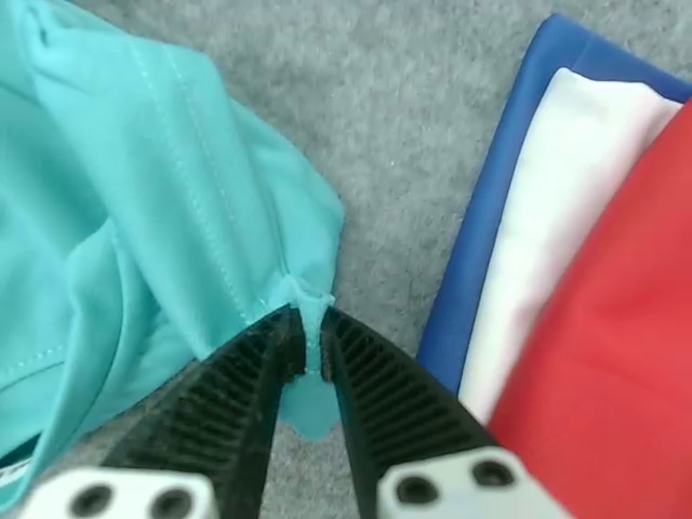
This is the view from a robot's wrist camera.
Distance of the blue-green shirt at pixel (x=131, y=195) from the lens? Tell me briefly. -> The blue-green shirt at pixel (x=131, y=195) appears at a camera distance of 12.4 cm.
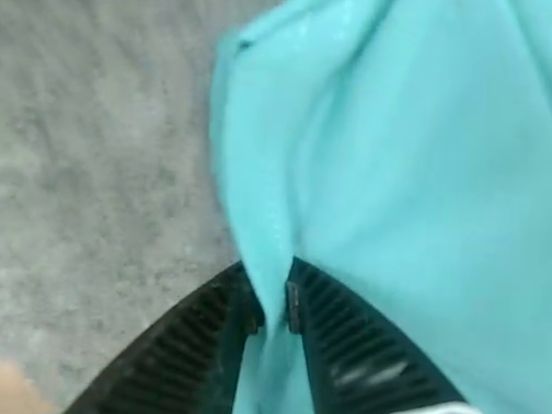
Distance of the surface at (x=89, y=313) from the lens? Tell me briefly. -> The surface at (x=89, y=313) appears at a camera distance of 13.2 cm.
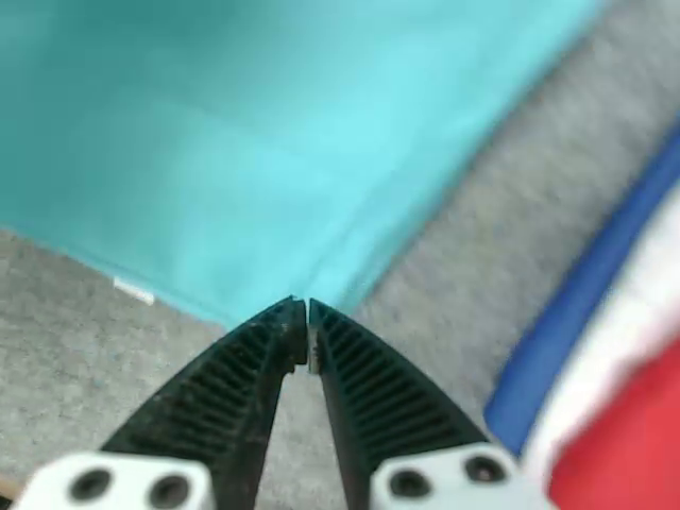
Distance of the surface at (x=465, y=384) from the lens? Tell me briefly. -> The surface at (x=465, y=384) appears at a camera distance of 19.9 cm.
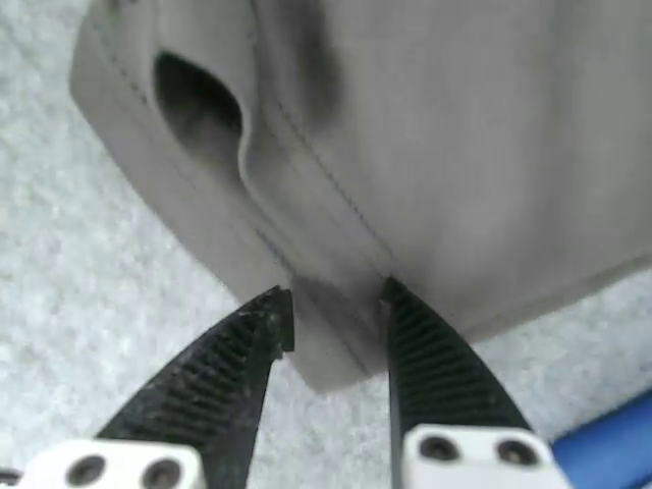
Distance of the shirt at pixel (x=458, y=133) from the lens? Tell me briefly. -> The shirt at pixel (x=458, y=133) appears at a camera distance of 10.5 cm.
